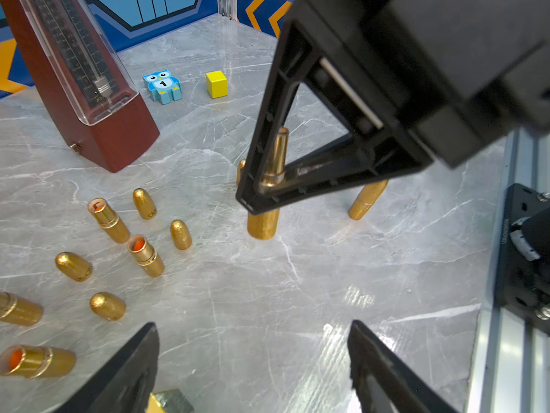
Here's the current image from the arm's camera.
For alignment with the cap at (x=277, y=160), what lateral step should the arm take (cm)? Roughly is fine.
1 centimeter right.
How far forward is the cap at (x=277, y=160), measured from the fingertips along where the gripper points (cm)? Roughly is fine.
5 centimeters.
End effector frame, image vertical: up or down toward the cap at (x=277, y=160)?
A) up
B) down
A)
